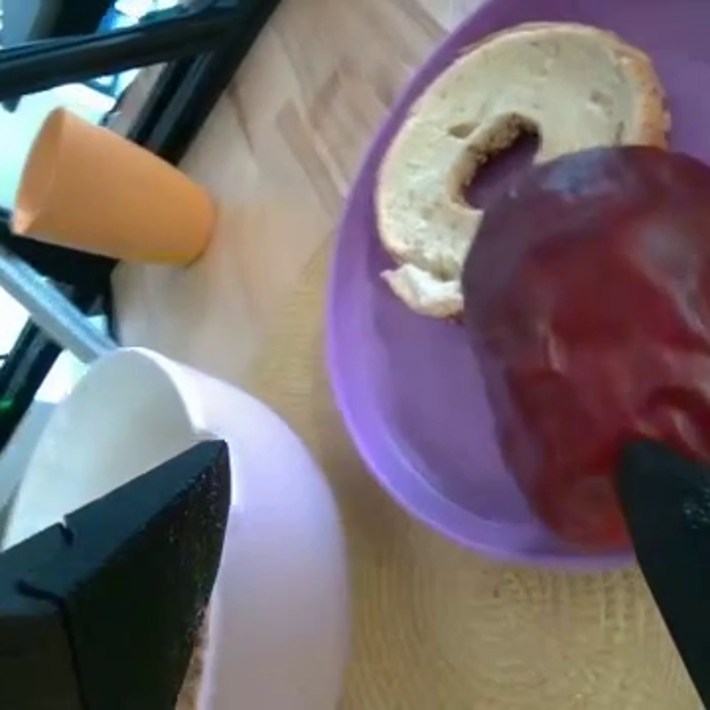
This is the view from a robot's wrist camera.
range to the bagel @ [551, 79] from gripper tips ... 152mm.
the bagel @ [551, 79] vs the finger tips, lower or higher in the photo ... Higher.
